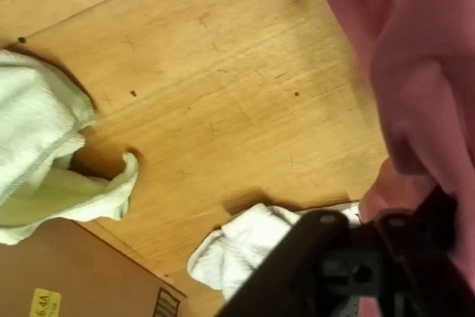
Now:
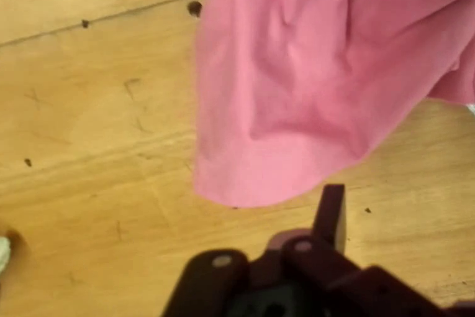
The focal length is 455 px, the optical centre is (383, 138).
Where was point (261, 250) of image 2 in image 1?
[319, 121]
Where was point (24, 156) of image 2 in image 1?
[129, 89]
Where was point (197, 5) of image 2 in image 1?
out of view
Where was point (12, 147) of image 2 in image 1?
[118, 83]
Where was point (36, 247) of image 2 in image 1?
[151, 156]
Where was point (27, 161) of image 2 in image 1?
[132, 93]
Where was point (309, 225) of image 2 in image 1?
[352, 96]
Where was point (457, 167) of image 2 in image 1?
hidden
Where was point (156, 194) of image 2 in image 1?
[235, 97]
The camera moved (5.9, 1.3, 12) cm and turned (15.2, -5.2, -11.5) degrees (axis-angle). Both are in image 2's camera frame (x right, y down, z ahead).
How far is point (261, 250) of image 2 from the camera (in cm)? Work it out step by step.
Match in image 1: (319, 121)
Lens distortion: small
Without the rotation = (319, 121) rotated by (-15.2, 5.2, 11.5) degrees = (352, 234)
Shift in x = 352 − 261 = 91 px
Pixels from centre = 352 − 383 = -31 px
Depth = (focal length × move right − pixels from centre × move ahead) / shift = (455 × 5.9 − (-31) × 12) / 91 = (2684.5 − (-372)) / 91 = 3056.5 / 91 = 33.6 cm
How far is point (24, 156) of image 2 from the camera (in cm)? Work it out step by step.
Match in image 1: (129, 89)
Lens distortion: small
Without the rotation = (129, 89) rotated by (-15.2, 5.2, 11.5) degrees = (184, 166)
Shift in x = 184 − 24 = 160 px
Pixels from centre = 184 − 383 = -199 px
Depth = (focal length × move right − pixels from centre × move ahead) / shift = (455 × 5.9 − (-199) × 12) / 160 = (2684.5 − (-2388)) / 160 = 5072.5 / 160 = 31.7 cm
